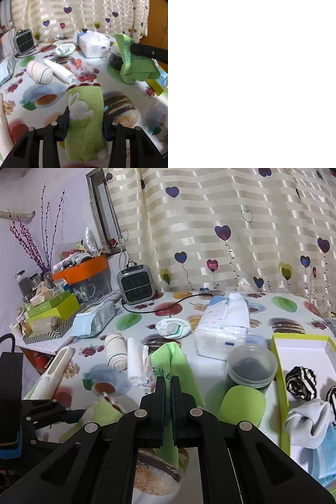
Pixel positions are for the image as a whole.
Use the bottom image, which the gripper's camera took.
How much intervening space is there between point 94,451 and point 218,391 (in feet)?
0.68

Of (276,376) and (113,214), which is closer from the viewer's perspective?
(276,376)

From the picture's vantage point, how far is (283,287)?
0.50 metres

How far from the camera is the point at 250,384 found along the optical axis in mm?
157

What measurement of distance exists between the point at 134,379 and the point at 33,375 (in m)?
1.10

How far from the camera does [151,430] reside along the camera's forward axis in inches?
2.67

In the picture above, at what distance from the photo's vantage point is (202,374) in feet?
0.83

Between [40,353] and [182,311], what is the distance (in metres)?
0.95

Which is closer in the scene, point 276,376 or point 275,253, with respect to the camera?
point 276,376

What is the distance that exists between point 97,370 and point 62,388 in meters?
0.10

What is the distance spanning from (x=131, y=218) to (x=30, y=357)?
1.04 metres

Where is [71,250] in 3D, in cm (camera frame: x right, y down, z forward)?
(-47.8, -43.2, 60.3)

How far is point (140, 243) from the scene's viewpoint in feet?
1.73

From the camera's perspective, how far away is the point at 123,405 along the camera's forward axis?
23.1 centimetres

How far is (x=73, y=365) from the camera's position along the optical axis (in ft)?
1.11

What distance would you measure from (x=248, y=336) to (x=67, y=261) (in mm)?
788

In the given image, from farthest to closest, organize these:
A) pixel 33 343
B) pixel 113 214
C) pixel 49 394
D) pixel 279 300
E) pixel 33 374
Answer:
1. pixel 33 374
2. pixel 113 214
3. pixel 33 343
4. pixel 279 300
5. pixel 49 394

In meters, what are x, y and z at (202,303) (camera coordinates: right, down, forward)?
(0.105, -0.099, 0.469)

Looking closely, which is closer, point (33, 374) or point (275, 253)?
point (275, 253)

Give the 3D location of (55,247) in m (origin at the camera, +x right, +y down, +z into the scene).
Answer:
(-0.542, -0.437, 0.541)

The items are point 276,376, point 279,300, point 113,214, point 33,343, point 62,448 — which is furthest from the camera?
point 113,214

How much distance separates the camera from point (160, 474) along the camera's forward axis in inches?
5.33

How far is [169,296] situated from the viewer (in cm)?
56.4
